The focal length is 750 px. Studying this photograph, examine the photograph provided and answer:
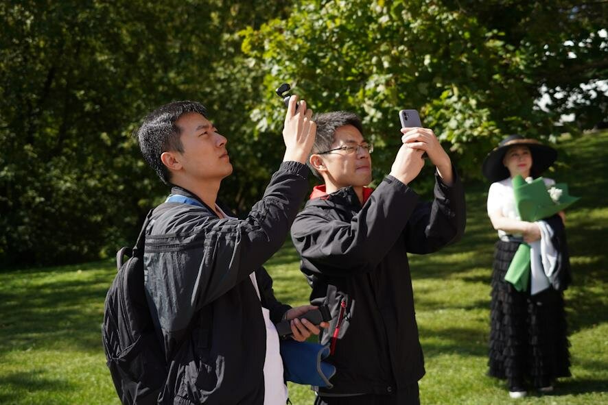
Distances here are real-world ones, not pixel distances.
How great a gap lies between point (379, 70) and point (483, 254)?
16.8ft

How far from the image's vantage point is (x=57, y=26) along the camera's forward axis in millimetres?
15305

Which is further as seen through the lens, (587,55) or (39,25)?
(39,25)

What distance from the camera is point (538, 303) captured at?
5836mm

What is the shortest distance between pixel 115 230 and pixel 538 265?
12.9m

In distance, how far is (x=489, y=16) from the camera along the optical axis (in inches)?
355

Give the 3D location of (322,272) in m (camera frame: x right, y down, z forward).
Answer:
(0.07, 0.29, 3.04)

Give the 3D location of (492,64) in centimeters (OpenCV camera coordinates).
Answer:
(200, -147, 791)

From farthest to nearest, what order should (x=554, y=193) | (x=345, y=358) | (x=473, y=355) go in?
(x=473, y=355), (x=554, y=193), (x=345, y=358)

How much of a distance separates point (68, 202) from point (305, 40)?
9.48 meters

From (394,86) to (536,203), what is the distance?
2.56 meters

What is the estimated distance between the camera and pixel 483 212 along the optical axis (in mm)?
16000

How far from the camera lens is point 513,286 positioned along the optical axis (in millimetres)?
5902

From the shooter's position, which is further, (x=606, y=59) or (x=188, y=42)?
(x=188, y=42)

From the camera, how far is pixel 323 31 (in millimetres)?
8609

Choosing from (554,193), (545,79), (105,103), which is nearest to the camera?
(554,193)

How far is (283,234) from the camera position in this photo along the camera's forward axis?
229 cm

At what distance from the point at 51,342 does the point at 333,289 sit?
5845 mm

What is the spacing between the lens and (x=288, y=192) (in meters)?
2.35

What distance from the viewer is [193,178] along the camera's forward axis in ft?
8.43

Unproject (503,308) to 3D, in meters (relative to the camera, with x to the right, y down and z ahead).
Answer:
(1.60, 0.85, 5.97)

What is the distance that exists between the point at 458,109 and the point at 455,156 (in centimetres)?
172
